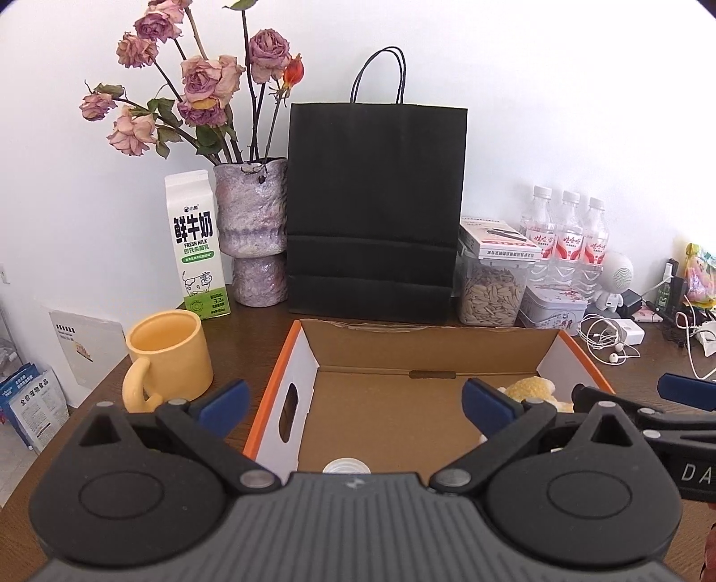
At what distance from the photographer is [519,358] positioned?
385mm

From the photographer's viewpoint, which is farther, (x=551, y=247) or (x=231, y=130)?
(x=551, y=247)

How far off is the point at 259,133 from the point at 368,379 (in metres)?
0.439

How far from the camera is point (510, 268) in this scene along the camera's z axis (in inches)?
17.77

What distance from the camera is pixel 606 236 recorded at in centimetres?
48.2

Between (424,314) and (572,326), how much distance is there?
258mm

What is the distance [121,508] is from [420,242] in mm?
467

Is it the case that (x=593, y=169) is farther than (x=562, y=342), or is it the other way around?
(x=593, y=169)

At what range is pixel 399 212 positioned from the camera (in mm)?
459

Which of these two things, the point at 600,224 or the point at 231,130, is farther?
the point at 600,224

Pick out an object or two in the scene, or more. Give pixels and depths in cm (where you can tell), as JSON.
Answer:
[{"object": "cardboard box", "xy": [430, 358], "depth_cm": 39.0}, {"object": "yellow mug", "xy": [168, 353], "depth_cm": 30.2}, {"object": "black paper bag", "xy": [376, 206], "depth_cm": 46.1}, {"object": "small white round cap", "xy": [347, 467]}, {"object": "milk carton", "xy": [197, 250], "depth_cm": 45.9}, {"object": "brown worktop", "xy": [251, 331], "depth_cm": 48.4}]

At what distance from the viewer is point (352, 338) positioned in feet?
1.252

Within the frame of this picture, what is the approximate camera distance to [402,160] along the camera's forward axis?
0.429m

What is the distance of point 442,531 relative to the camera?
44mm

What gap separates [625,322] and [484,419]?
567 millimetres

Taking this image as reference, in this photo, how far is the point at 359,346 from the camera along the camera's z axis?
386 mm

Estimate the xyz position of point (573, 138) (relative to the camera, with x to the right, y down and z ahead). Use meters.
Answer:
(0.396, -0.293, 0.461)

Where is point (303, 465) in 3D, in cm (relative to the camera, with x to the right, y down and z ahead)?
(-4.8, 15.0, 27.3)
